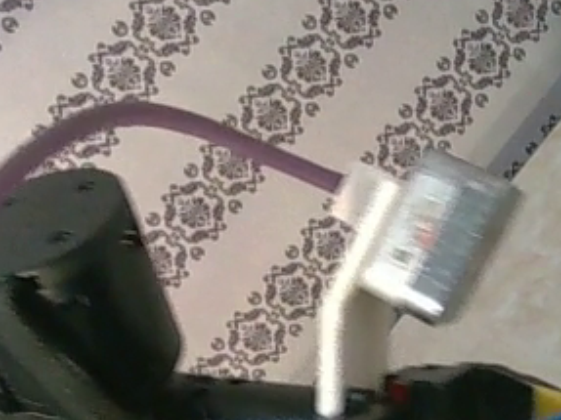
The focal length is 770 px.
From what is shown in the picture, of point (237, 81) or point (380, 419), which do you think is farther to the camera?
point (237, 81)

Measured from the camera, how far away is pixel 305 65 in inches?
29.95

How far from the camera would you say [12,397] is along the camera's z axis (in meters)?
0.223

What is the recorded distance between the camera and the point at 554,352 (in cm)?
56.4

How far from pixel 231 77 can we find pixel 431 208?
553mm

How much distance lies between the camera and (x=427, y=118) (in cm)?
80.6

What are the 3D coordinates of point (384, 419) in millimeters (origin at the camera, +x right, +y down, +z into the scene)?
(28, 58, 214)

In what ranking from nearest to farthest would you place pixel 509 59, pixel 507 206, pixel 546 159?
pixel 507 206, pixel 546 159, pixel 509 59

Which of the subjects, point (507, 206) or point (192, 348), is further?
point (192, 348)

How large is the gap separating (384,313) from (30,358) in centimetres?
10.1

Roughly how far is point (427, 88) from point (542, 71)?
4.97 inches

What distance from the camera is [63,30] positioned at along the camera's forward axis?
686 millimetres

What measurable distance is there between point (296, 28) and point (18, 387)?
0.585 metres

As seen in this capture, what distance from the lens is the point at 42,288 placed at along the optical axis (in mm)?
194

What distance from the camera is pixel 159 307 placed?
0.736 ft

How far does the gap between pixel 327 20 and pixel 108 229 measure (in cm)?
59.3

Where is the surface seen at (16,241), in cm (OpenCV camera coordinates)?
(-7.3, 0.9, 20.6)

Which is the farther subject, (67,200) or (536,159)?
(536,159)

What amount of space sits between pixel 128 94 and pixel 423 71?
0.294m

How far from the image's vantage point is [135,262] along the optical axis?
0.699 ft

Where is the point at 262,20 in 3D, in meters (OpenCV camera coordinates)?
(-0.019, -0.178, 0.741)

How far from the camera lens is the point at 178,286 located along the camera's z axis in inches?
29.74

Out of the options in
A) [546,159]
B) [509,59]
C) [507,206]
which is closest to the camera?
[507,206]
